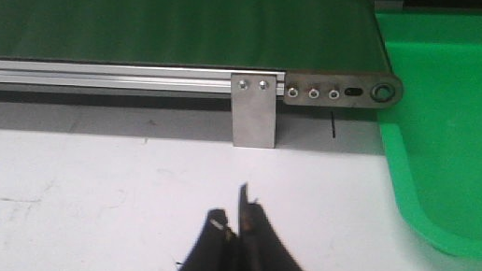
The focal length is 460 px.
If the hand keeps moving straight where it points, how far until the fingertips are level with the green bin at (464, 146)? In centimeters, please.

Still 23.6 centimetres.

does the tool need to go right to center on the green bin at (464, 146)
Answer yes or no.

yes

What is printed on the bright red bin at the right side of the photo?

The bin is green, not red, and no print is visible on it.

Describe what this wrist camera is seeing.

A dark green conveyor belt with a metal side rail runs across the top of the view, held by a metal bracket above a pale, scuffed surface. A bright green plastic container sits along the right edge. The dark, blurry tips of the gripper poke in at the bottom.

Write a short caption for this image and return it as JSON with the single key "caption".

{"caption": "Gripper facing the edge of a conveyor over a scuffed white surface"}

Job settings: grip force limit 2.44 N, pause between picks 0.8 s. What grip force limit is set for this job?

The grip force limit is set to 2.44 N.

